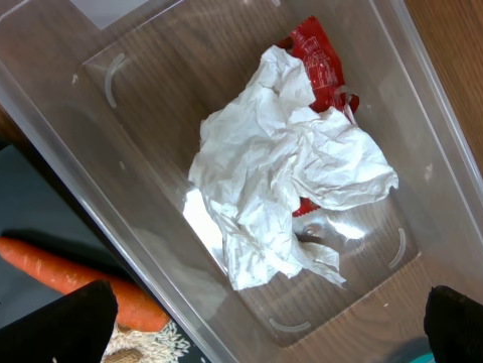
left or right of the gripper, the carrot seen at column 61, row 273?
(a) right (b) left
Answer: b
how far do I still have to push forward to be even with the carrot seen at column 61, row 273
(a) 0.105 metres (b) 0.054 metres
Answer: a
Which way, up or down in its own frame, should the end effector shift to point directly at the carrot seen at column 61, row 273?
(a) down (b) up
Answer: a
